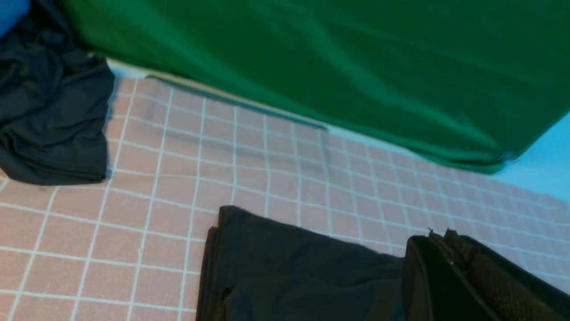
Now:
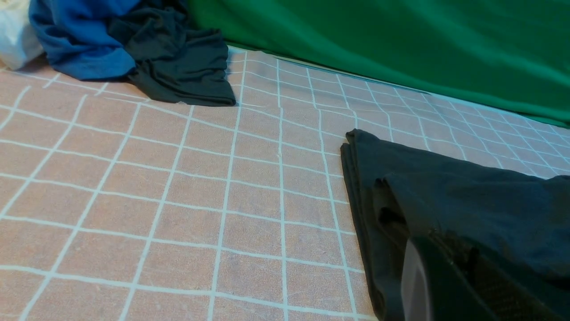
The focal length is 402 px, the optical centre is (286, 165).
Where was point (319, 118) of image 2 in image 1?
[197, 187]
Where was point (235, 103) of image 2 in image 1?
[105, 176]
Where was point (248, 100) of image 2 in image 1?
[124, 163]
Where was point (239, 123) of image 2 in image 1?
[103, 211]
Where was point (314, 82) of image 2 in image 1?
[207, 124]
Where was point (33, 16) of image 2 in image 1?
out of view
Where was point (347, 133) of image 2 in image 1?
[221, 209]
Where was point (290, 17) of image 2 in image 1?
[188, 44]
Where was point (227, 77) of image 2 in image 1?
[106, 127]
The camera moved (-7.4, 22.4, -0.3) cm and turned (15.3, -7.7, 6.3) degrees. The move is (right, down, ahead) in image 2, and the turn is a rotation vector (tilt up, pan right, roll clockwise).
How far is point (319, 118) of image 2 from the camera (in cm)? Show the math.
Same point in image 1: (197, 187)
Lens distortion: small
With the camera's turn undone = (197, 187) rotated by (-15.3, 7.7, -6.3) degrees = (258, 305)
Parallax in y = 305 - 118 = 187 px
Pixels from centre = 305 - 165 = 140 px
Depth = (focal length · move down - pixels from centre · move ahead) / parallax = (402 · 22.4 - 140 · (-0.3)) / 187 = (9004.8 - (-42)) / 187 = 9046.8 / 187 = 48.4 cm
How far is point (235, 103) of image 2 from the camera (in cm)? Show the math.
Same point in image 1: (105, 176)
Lens distortion: small
With the camera's turn undone = (105, 176) rotated by (-15.3, 7.7, -6.3) degrees = (168, 301)
Parallax in y = 301 - 103 = 198 px
Pixels from centre = 301 - 165 = 136 px
Depth = (focal length · move down - pixels from centre · move ahead) / parallax = (402 · 22.4 - 136 · (-0.3)) / 198 = (9004.8 - (-40.8)) / 198 = 9045.6 / 198 = 45.7 cm
